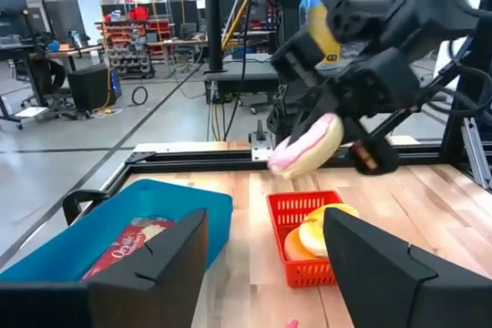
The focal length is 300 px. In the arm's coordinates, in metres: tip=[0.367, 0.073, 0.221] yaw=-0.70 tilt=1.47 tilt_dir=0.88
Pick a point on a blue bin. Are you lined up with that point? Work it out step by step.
Blue bin: at (59, 262)
Where the gripper would land if it went straight down: below the image
Error right in the image ≈ -0.261 m
Error up in the image ≈ 0.198 m
Image right, in the arm's axes = (cos(yaw), sin(yaw)) = (cos(-0.70), sin(-0.70)) = (0.765, -0.644)
Image up, in the arm's axes = (-sin(yaw), cos(yaw)) = (0.644, 0.765)
Move = error right × image right + error up × image up = -0.261 × (0.765, -0.644) + 0.198 × (0.644, 0.765) = (-0.072, 0.320) m
Goal = tip + move = (0.367, 0.073) + (-0.072, 0.320) = (0.295, 0.393) m
Distance to move = √((-0.072)² + 0.320²) = 0.328 m
Lined up (within 0.02 m)? 0.328 ≥ 0.02, so no
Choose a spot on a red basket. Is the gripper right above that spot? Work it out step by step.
Red basket: at (290, 205)
Where the gripper would land if it went straight down: below the image
Error right in the image ≈ 0.054 m
Error up in the image ≈ 0.303 m
Image right, in the arm's axes = (cos(yaw), sin(yaw)) = (cos(-0.70), sin(-0.70)) = (0.765, -0.644)
Image up, in the arm's axes = (-sin(yaw), cos(yaw)) = (0.644, 0.765)
Move = error right × image right + error up × image up = 0.054 × (0.765, -0.644) + 0.303 × (0.644, 0.765) = (0.236, 0.197) m
Goal = tip + move = (0.367, 0.073) + (0.236, 0.197) = (0.603, 0.270) m
Distance to move = √(0.236² + 0.197²) = 0.307 m
Lined up (within 0.02 m)? 0.307 ≥ 0.02, so no
